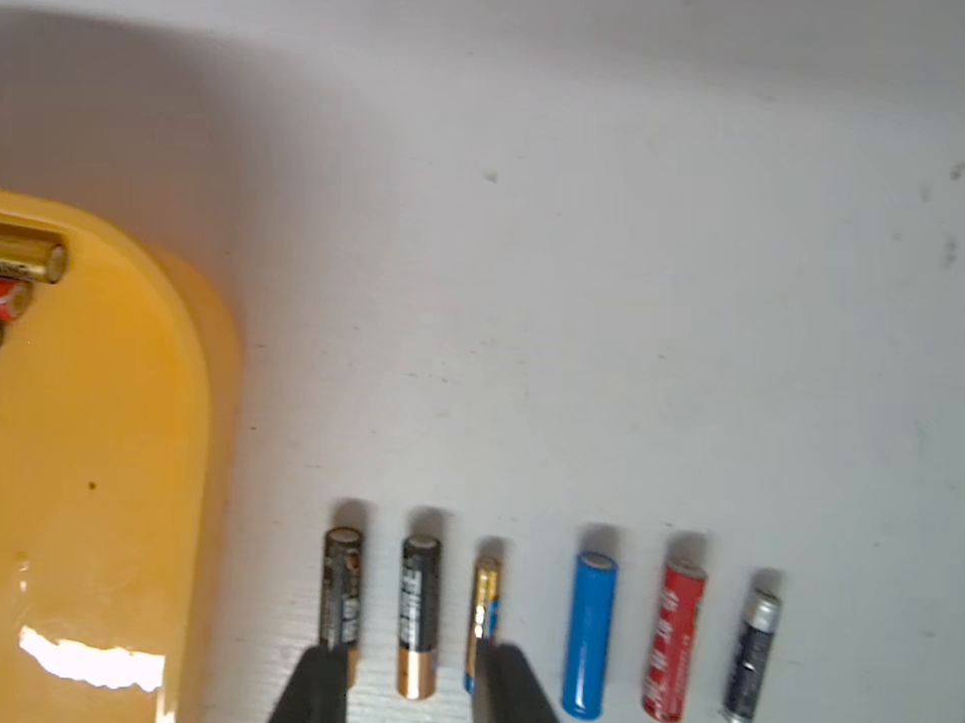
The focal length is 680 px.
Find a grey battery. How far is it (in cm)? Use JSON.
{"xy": [760, 607], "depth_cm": 22.4}
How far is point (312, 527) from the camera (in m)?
0.237
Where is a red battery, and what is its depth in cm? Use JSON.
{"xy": [666, 679], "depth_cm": 22.1}
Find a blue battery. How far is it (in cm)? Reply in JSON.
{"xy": [592, 611], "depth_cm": 22.1}
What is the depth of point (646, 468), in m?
0.229
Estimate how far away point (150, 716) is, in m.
0.242
